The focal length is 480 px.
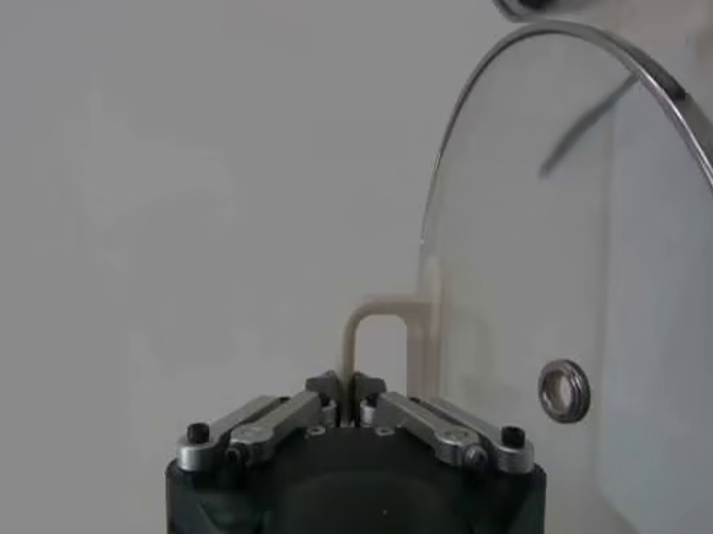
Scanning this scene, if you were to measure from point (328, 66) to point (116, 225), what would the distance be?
302 mm

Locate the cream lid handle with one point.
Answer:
[350, 341]

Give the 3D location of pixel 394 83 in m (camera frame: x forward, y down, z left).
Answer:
(0.546, -0.207, -0.041)

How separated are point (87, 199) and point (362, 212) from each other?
31.8 centimetres

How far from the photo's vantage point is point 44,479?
1.743 ft

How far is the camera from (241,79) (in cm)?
52.8

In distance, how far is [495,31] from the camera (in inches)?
22.03

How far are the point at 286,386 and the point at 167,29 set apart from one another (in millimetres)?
428

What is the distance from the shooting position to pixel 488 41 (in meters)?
0.559

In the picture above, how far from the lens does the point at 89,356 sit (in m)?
0.528

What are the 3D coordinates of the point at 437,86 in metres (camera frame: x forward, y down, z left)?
(0.553, -0.206, -0.091)

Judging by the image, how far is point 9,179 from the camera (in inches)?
20.54

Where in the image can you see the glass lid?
[662, 292]

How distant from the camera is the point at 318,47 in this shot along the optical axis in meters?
0.532

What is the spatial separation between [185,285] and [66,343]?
0.518ft

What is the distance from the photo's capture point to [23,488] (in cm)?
53.1
